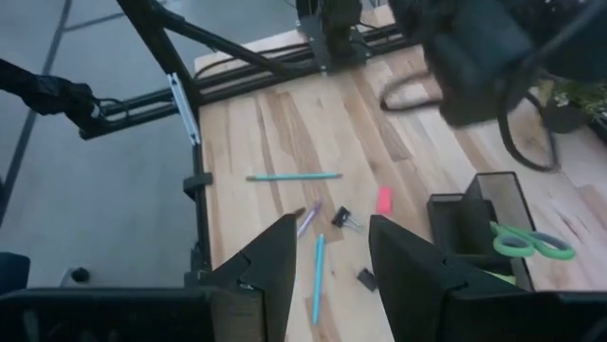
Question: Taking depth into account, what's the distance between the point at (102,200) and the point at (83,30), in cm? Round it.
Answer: 191 centimeters

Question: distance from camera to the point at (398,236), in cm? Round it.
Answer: 9 centimeters

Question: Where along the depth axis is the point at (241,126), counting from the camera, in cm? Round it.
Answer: 68 centimeters

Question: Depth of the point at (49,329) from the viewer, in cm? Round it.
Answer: 4 centimeters

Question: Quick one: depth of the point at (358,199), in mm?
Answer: 554 millimeters

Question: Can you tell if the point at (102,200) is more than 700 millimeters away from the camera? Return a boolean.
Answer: true

